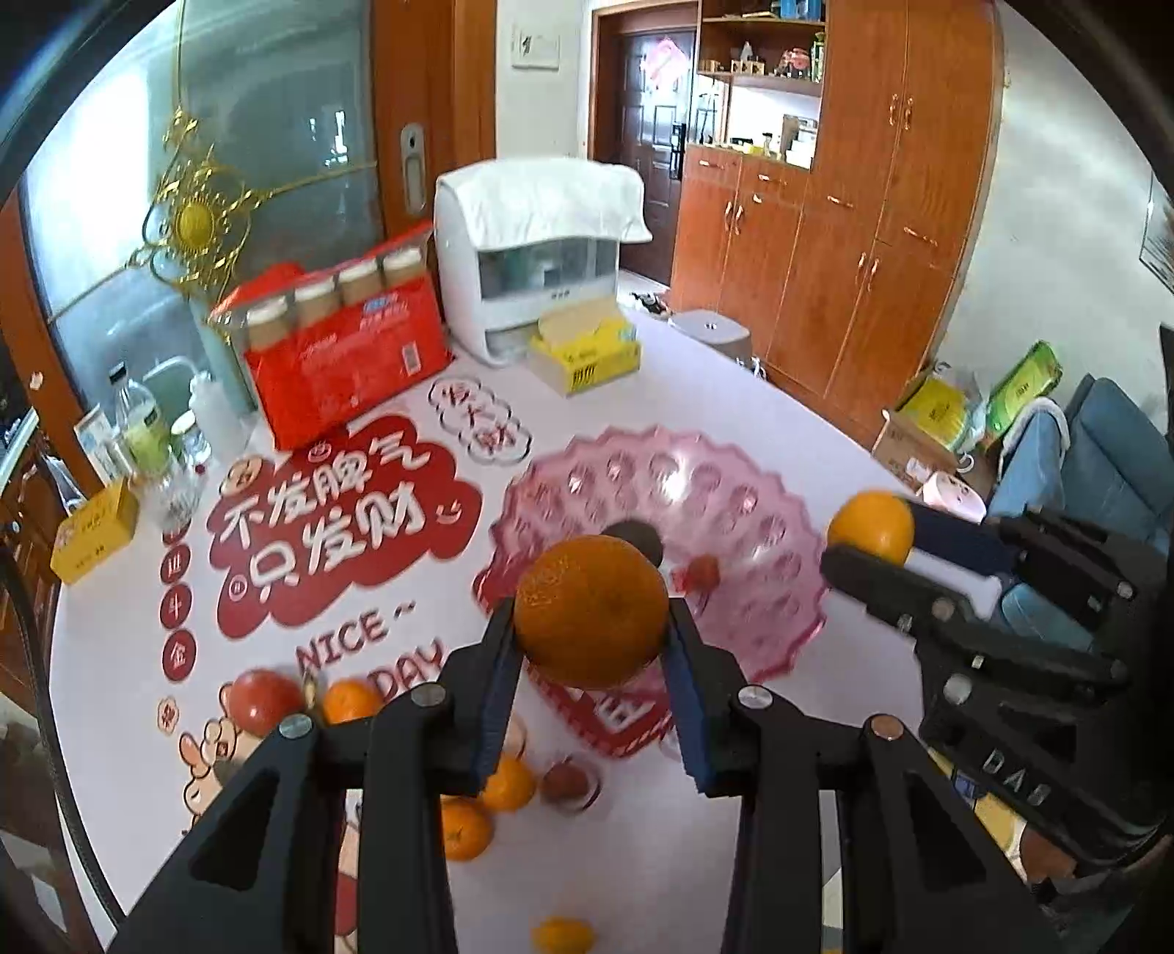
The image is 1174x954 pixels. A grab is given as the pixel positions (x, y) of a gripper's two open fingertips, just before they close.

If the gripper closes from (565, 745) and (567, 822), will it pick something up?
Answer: Yes

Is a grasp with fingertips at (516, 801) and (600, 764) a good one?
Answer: No

